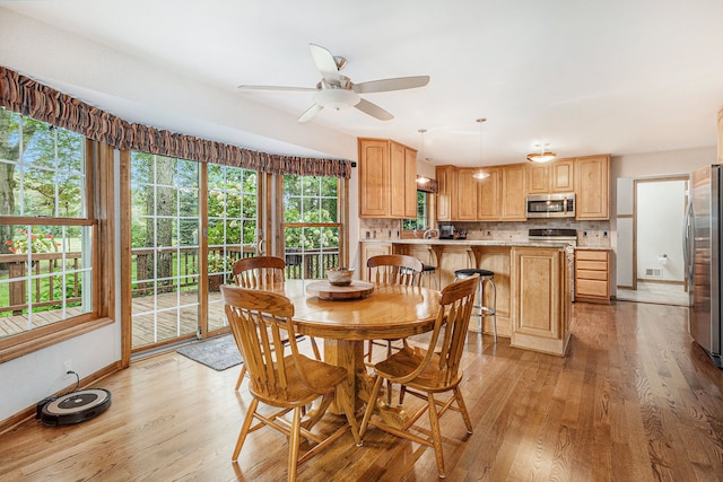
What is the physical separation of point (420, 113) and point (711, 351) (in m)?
3.46

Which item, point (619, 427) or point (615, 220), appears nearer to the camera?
point (619, 427)

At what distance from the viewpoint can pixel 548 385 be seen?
2648mm

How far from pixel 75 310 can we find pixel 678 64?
4.97 meters

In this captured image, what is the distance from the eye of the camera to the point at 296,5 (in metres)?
1.96

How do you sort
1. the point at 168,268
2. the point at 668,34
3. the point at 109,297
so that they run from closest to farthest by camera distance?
the point at 668,34, the point at 109,297, the point at 168,268

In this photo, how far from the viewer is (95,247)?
2822mm

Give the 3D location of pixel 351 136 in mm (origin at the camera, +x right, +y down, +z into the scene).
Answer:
(-127, -1388, 4594)

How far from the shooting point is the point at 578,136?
4586 millimetres

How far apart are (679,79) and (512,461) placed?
3.24 meters

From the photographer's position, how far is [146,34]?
88.4 inches

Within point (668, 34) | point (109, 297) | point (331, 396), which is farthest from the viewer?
point (109, 297)

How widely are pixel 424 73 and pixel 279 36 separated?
46.2 inches

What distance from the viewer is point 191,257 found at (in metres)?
3.62

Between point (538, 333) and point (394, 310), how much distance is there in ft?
7.29

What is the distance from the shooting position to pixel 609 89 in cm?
307

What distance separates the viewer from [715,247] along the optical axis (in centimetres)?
308

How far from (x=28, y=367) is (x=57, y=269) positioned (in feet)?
2.34

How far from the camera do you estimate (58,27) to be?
2.16 m

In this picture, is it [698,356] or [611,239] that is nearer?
[698,356]

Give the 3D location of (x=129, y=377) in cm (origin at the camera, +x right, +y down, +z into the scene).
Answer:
(-184, 109, 276)

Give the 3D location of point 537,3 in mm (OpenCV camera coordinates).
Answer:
(975, -1317, 1930)

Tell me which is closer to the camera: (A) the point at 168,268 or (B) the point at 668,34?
(B) the point at 668,34
